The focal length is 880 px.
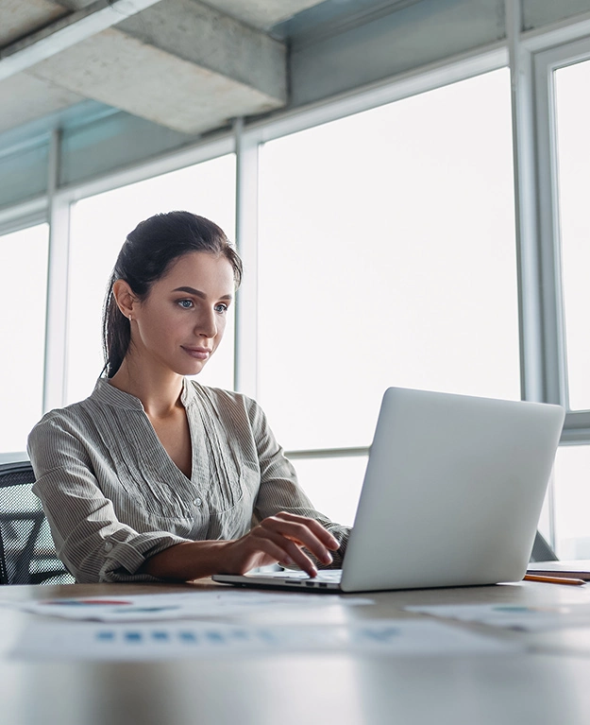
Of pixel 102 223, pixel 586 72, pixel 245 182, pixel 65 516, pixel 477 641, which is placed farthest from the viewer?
pixel 102 223

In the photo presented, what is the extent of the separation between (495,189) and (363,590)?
2.98 m

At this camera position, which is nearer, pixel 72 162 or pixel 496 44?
pixel 496 44

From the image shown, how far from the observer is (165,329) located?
73.0 inches

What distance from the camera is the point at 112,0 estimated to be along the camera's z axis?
3498mm

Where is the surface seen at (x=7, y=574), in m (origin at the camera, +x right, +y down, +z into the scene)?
(-0.53, 0.39, 1.63)

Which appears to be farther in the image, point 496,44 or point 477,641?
point 496,44

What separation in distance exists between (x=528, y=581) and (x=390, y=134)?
10.7ft

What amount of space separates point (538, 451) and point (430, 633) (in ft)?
1.87

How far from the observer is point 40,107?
5.16 meters

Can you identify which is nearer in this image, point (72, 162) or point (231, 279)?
point (231, 279)

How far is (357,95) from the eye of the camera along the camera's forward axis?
4102 mm

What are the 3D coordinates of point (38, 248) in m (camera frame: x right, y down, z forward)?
(-1.66, -0.74, 5.68)

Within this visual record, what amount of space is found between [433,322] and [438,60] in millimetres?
1135

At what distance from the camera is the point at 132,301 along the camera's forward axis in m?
1.94

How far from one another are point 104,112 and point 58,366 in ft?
5.07

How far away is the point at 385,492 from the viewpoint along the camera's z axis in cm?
100

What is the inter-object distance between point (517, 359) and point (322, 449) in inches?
40.9

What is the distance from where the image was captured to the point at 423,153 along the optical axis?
399 centimetres

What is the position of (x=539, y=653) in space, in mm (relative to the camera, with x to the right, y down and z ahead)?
(153, 182, 549)

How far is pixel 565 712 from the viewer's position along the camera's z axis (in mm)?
382

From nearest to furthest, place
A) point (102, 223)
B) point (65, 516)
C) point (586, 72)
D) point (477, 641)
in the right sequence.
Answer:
1. point (477, 641)
2. point (65, 516)
3. point (586, 72)
4. point (102, 223)

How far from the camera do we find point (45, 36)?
381 centimetres
